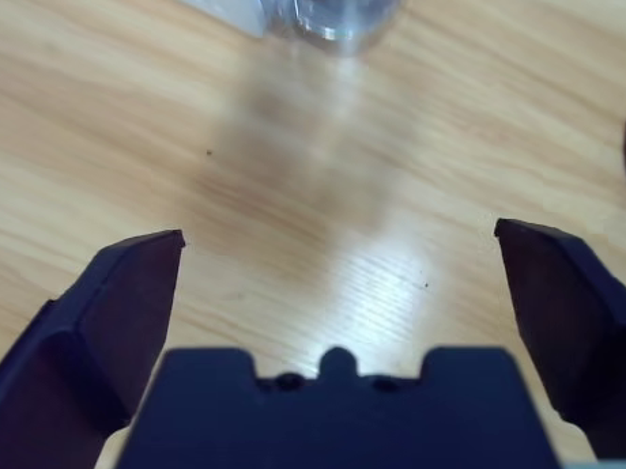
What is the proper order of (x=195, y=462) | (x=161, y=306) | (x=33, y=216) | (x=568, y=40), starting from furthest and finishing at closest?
(x=33, y=216)
(x=568, y=40)
(x=161, y=306)
(x=195, y=462)

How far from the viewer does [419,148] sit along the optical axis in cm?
25.3

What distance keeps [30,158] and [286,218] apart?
0.16 meters

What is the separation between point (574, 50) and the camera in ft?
0.80

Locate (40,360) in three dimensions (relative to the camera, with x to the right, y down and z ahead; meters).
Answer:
(-0.045, 0.021, 0.068)

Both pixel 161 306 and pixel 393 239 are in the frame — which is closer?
pixel 161 306

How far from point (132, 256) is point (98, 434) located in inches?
1.49

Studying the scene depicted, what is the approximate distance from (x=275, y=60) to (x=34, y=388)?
229 mm

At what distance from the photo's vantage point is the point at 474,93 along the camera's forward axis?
9.81 inches

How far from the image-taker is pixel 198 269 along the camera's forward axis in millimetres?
265

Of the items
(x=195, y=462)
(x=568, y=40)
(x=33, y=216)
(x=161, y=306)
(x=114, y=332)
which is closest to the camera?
(x=195, y=462)

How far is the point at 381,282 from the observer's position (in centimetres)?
26.0

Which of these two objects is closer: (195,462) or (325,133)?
(195,462)

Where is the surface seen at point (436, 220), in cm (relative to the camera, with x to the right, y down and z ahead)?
(7.9, -0.9, 25.6)

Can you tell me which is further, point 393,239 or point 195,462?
point 393,239

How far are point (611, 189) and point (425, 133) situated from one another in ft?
0.41

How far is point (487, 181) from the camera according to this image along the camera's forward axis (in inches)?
9.95

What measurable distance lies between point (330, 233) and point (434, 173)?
0.251 ft

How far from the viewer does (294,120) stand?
25.5 centimetres

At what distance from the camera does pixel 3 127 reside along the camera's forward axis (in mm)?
263

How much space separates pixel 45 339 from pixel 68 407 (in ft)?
0.05

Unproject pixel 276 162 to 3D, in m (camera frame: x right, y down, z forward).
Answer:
(-0.022, -0.045, 0.258)

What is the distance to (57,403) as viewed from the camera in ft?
0.24
